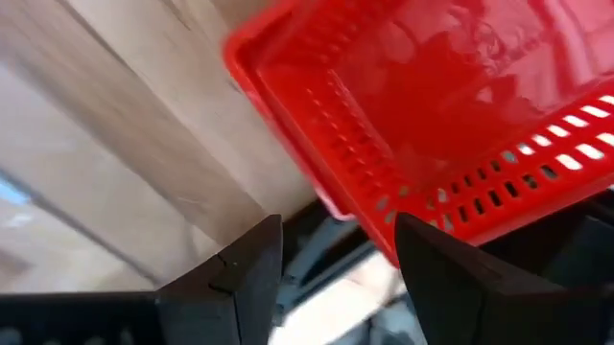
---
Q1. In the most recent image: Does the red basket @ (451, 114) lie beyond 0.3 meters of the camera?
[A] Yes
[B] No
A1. B

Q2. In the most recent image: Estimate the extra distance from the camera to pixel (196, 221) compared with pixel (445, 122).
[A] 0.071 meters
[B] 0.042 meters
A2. B

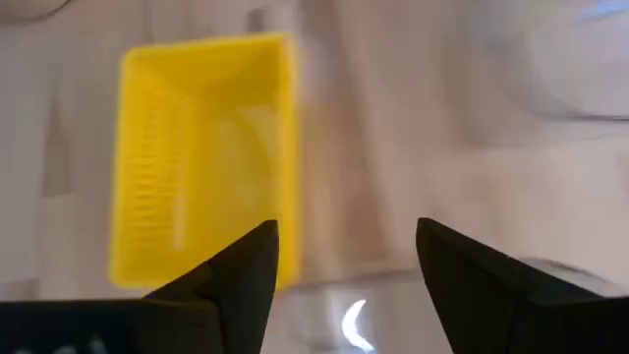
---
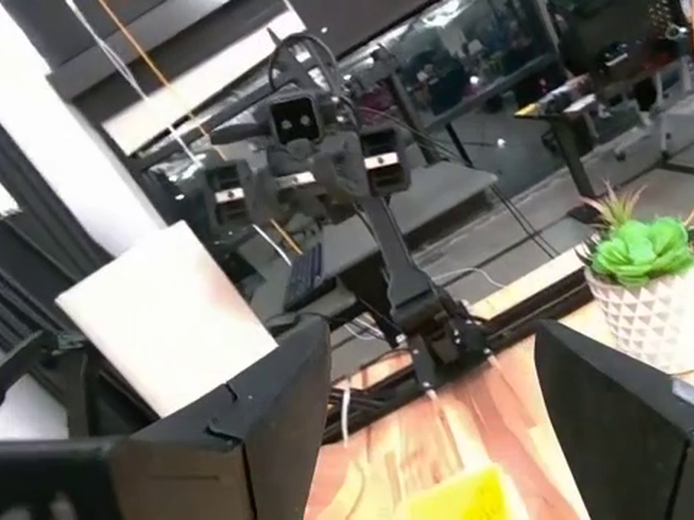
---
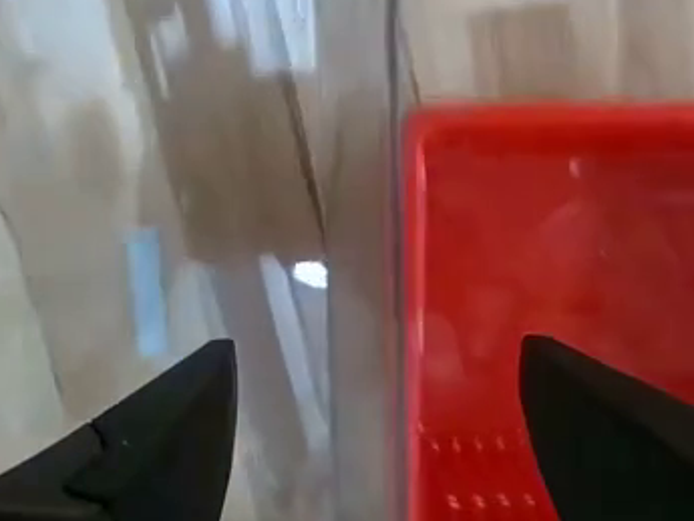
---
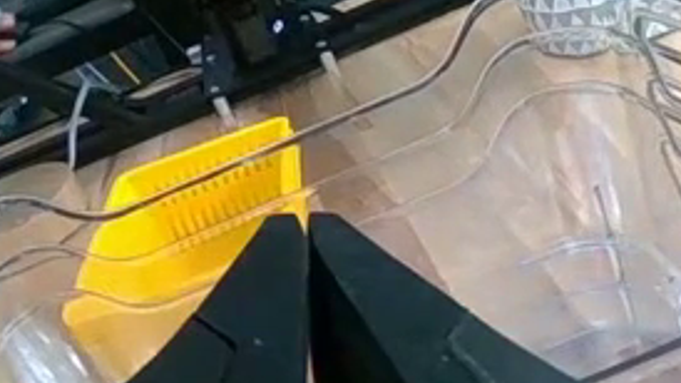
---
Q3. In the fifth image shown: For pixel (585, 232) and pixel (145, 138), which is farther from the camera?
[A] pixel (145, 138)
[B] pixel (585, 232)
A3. A

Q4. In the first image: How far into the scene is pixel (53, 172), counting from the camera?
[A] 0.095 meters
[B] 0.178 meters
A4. B

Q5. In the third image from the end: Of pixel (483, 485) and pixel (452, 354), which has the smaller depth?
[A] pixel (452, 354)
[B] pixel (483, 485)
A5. B

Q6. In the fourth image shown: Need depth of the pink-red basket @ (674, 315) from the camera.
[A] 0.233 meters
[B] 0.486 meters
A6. A

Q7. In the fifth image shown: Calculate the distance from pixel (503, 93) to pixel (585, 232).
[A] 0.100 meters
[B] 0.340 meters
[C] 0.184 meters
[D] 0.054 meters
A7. C

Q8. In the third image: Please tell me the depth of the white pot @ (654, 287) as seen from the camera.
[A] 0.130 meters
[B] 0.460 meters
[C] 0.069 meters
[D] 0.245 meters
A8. B

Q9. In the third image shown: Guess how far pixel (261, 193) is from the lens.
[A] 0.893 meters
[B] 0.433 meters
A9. B

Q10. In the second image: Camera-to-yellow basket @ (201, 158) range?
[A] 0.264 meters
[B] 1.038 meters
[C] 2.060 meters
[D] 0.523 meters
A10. A

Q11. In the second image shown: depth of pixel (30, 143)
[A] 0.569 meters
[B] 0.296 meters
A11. B

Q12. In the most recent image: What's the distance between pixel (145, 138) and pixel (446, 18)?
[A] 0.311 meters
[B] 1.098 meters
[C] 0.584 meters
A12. A

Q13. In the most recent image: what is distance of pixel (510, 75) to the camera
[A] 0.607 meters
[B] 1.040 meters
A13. A

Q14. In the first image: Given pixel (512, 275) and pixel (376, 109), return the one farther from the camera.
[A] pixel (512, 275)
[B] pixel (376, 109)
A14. B

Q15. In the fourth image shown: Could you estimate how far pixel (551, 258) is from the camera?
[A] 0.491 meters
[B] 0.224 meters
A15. B

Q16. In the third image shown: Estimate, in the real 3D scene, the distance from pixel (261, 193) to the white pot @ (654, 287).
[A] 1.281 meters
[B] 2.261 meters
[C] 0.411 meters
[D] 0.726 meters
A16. C

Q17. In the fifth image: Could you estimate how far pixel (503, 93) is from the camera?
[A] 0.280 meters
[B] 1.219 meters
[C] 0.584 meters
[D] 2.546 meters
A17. C

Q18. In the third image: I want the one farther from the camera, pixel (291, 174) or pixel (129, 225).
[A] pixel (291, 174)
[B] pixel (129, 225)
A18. B

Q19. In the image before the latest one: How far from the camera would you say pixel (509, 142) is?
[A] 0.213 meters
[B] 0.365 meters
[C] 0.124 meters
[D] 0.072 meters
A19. A

